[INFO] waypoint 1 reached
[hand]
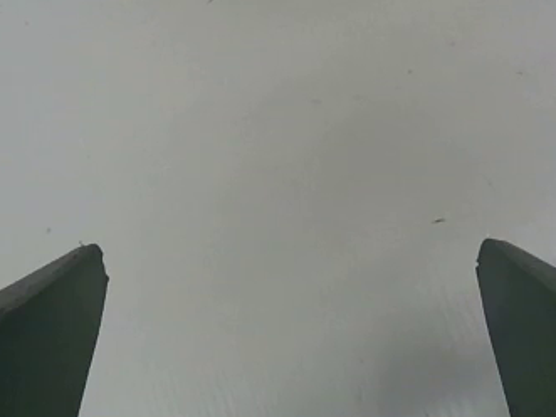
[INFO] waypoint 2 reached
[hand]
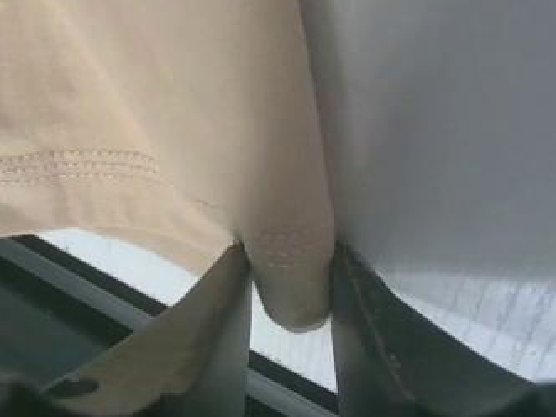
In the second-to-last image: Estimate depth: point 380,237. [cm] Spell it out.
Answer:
Twenty-nine centimetres
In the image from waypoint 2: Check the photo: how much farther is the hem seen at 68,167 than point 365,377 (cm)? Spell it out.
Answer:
Eight centimetres
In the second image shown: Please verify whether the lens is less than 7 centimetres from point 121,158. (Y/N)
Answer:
N
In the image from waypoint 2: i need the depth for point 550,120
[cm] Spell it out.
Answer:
Eleven centimetres
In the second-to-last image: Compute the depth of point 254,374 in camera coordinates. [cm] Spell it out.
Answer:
Thirty centimetres
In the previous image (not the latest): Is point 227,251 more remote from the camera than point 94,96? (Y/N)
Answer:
N
